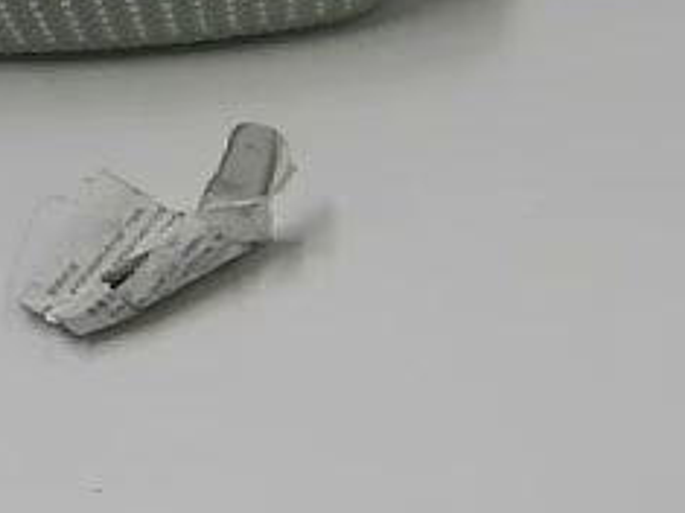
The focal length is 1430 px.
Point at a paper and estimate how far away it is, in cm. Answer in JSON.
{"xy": [120, 252], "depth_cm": 43.3}
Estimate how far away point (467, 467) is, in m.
0.40
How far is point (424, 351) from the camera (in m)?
0.43
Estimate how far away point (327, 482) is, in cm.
40.0
